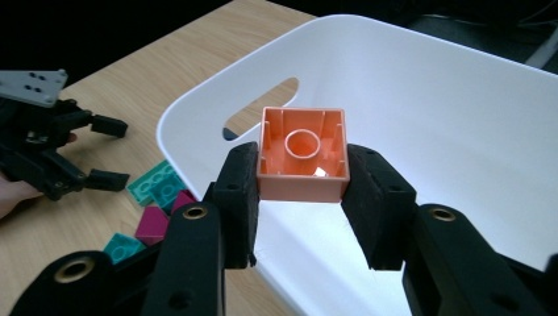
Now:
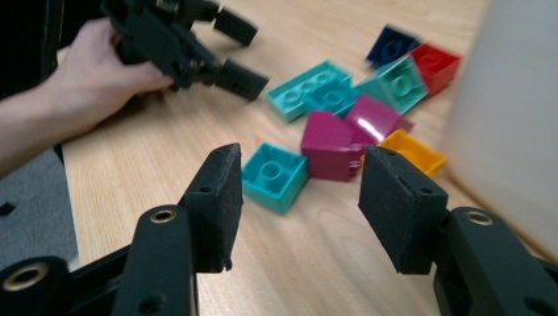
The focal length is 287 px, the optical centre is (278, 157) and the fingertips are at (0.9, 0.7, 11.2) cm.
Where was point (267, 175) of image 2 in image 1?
[116, 257]
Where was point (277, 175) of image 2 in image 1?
[122, 256]
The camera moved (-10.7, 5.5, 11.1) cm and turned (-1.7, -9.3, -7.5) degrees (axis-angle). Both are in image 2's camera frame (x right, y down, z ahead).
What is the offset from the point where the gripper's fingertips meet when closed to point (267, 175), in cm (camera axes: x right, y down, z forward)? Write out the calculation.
In image 1: (116, 257)
Lens distortion: small
Without the rotation = (116, 257) rotated by (1.7, 9.3, 7.5) degrees = (164, 223)
Shift in x = 164 - 267 = -103 px
Pixels from centre = 164 - 278 = -114 px
Depth = (focal length × move right - pixels from centre × move ahead) / shift = (287 × (-10.7) - (-114) × 11.1) / (-103) = (-3070.9 - (-1265.4)) / (-103) = -1805.5 / (-103) = 17.5 cm
Right of the camera = (x - centre x) × depth / focal length = (267 - 278) × 17.5 / 287 = -0.7 cm
Down from the camera = (y - centre y) × depth / focal length = (175 - 157) × 17.5 / 287 = 1.1 cm
Offset = (right, down, depth) - fingertips = (-0.7, 1.1, 17.5) - (0.9, 0.7, 11.2) = (-1.6, 0.4, 6.3) cm
Would the fingertips close on that exact spot? no
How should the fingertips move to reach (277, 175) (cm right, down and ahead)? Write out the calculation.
In image 1: (122, 256)
Lens distortion: small
Without the rotation = (122, 256) rotated by (1.7, 9.3, 7.5) degrees = (169, 223)
Shift in x = 169 - 277 = -108 px
Pixels from centre = 169 - 278 = -109 px
Depth = (focal length × move right - pixels from centre × move ahead) / shift = (287 × (-10.7) - (-109) × 11.1) / (-108) = (-3070.9 - (-1209.9)) / (-108) = -1861 / (-108) = 17.2 cm
Right of the camera = (x - centre x) × depth / focal length = (277 - 278) × 17.2 / 287 = -0.1 cm
Down from the camera = (y - centre y) × depth / focal length = (175 - 157) × 17.2 / 287 = 1.1 cm
Offset = (right, down, depth) - fingertips = (-0.1, 1.1, 17.2) - (0.9, 0.7, 11.2) = (-1.0, 0.4, 6.0) cm
Would the fingertips close on that exact spot? no
